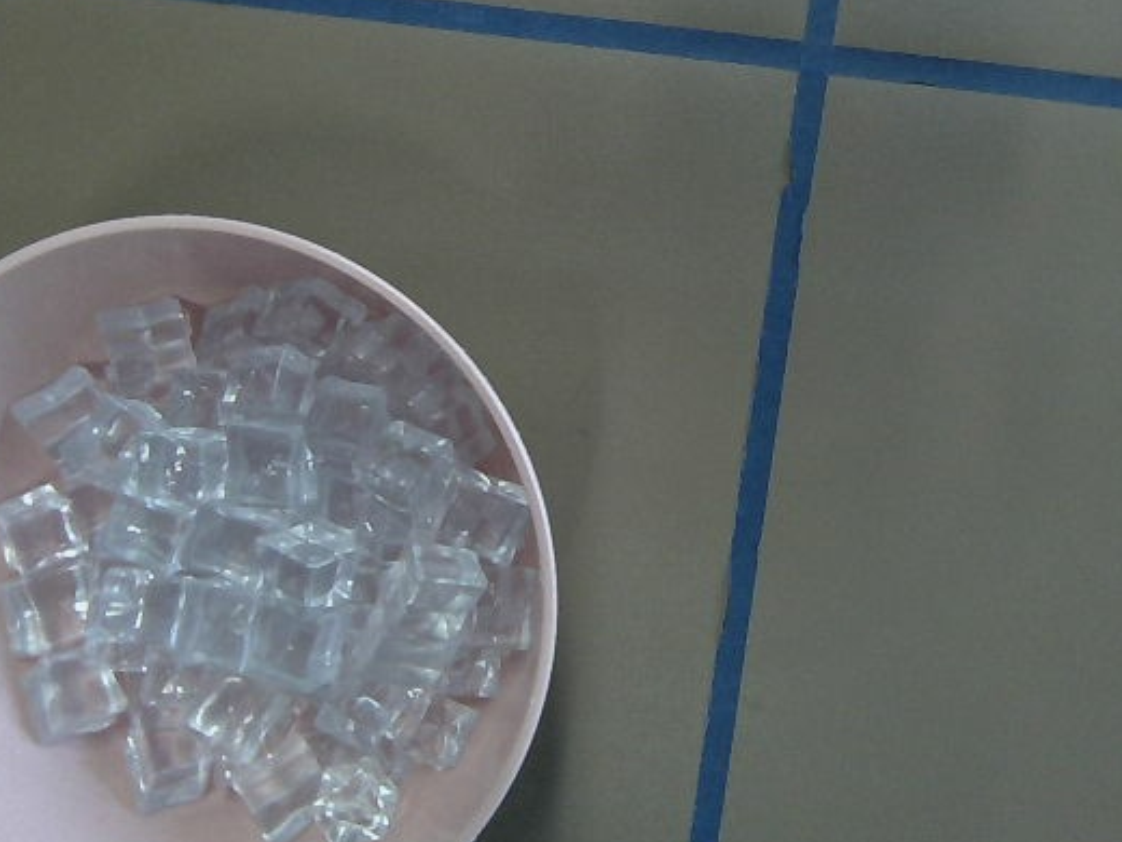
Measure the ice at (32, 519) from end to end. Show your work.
True size ~ 2.4 cm
Edge pixels: (23, 494), (49, 563)
Size in pixels = sqrt((49 - 23)**2 + (563 - 494)**2) = 74 px
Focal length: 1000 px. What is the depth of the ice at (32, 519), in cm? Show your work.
Depth = focal length * true size / size in pixels = 1000 * 2.4 / 74 = 32.4 cm
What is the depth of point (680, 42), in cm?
34.7
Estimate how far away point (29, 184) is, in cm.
36.2
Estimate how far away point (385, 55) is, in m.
0.353
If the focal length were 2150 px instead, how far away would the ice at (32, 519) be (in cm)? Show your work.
Depth = focal length * true size / size in pixels = 2150 * 2.4 / 74 = 69.7 cm
